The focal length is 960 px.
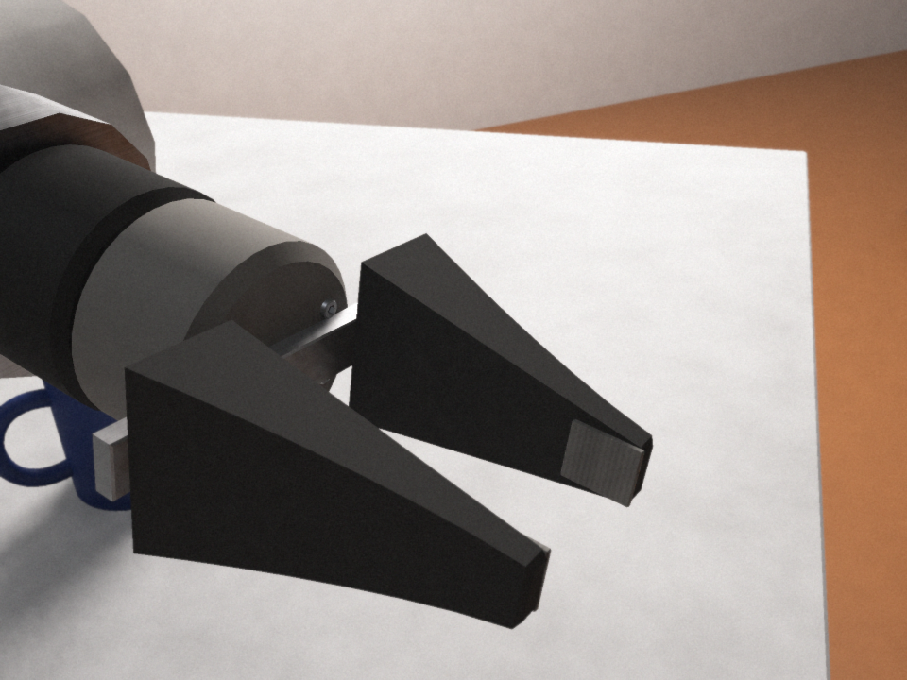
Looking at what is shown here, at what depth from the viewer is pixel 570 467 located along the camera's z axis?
0.22 metres

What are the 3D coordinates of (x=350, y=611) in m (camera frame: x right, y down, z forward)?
(-0.049, 0.128, 0.455)

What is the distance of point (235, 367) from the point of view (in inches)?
7.48

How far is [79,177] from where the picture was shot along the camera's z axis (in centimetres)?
23.9

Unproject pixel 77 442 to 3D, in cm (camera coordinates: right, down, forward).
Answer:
(-19.6, 5.3, 50.3)

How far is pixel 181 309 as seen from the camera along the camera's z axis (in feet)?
0.68

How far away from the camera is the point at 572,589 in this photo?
1.513 feet

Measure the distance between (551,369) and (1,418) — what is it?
367 millimetres

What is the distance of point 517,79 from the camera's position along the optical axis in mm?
3411

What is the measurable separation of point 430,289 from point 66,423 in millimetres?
334

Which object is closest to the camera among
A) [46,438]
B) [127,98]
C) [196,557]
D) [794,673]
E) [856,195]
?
[196,557]

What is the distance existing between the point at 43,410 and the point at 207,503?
18.48 inches

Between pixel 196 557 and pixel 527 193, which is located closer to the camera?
pixel 196 557

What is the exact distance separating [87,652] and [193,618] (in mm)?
48

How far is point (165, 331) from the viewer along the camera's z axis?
20.9 cm

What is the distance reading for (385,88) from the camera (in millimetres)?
3216

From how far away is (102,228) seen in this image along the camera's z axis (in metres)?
0.23

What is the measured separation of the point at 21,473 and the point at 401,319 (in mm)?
355

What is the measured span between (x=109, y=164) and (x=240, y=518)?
0.11 m

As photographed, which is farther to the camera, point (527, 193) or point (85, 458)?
point (527, 193)

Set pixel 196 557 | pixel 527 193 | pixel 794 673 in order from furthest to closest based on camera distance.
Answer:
pixel 527 193 > pixel 794 673 > pixel 196 557

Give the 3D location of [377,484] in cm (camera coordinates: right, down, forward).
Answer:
(-1.4, 2.6, 17.6)

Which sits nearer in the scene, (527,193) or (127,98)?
(127,98)
